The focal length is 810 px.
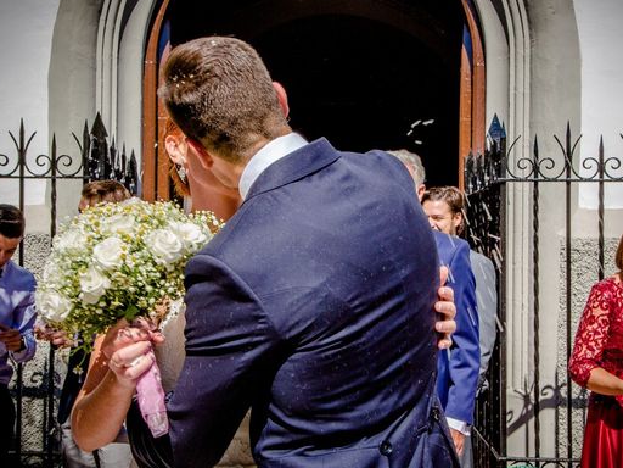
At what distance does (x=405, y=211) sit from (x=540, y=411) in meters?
4.50

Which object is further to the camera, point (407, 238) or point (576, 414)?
point (576, 414)

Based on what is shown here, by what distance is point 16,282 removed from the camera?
204 inches

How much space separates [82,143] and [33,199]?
0.55 m

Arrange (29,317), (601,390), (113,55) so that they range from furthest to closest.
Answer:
1. (113,55)
2. (29,317)
3. (601,390)

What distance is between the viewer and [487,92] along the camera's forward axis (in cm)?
624

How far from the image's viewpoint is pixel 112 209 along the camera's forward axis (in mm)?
2017

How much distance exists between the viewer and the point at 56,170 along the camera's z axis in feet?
18.1

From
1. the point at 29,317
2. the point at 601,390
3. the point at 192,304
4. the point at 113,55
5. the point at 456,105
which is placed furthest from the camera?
the point at 456,105

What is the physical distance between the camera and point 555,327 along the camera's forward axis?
19.2 ft

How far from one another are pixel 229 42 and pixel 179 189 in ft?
2.05

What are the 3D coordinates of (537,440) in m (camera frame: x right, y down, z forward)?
(1.51, 1.38, 5.46)

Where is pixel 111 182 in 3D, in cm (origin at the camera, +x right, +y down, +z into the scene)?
(-117, -30, 480)

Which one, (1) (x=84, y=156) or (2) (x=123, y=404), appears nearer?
(2) (x=123, y=404)

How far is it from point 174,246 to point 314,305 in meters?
0.44

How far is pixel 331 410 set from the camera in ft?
5.26

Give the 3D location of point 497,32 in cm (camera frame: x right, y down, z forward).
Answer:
(144, -156, 624)

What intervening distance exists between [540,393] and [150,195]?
3288 mm

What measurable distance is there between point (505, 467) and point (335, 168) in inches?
168

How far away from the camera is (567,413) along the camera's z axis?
18.5ft

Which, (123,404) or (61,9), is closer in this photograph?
(123,404)

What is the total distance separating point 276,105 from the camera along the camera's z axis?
1.73m

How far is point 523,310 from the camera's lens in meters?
5.87
